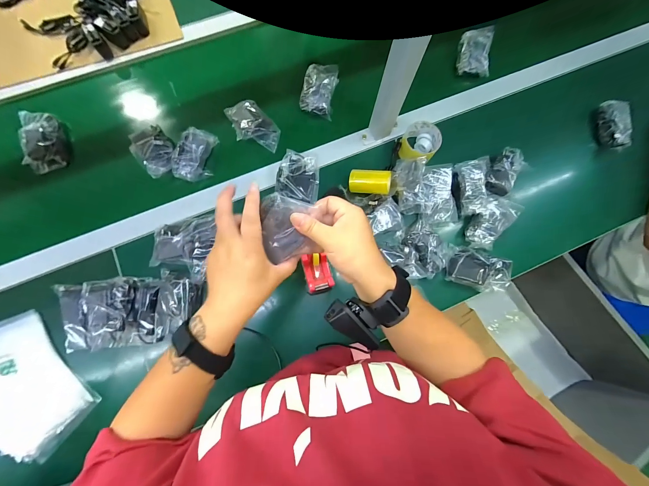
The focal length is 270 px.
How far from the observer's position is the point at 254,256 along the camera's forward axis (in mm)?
291

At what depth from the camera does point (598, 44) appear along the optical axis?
2.573 feet

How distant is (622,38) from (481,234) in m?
0.813

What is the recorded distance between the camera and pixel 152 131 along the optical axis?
2.047ft

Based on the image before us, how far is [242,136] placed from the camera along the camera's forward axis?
0.599 meters

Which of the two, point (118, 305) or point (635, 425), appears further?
point (635, 425)

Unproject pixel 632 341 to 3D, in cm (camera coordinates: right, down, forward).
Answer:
(72.8, 23.4, 64.7)

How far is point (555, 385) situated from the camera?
0.922m

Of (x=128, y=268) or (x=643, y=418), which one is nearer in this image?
(x=128, y=268)

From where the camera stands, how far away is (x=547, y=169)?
0.832 m

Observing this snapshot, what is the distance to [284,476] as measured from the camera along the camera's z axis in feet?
0.606

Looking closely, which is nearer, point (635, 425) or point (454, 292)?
point (454, 292)

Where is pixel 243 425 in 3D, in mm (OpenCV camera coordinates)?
(-69, 154, 231)

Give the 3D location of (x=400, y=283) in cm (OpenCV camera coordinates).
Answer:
(8.4, 4.5, 30.4)

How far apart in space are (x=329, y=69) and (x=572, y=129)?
693mm

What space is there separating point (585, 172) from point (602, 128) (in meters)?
0.116

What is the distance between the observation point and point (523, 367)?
0.970m

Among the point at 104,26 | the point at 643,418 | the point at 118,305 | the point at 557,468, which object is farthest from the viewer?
the point at 643,418

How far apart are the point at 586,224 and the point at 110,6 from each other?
4.304 feet

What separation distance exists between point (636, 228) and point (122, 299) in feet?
4.077

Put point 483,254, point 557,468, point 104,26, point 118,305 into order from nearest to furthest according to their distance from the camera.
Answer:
point 557,468 → point 118,305 → point 483,254 → point 104,26

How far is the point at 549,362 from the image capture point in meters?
0.907

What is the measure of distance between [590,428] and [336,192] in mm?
1104
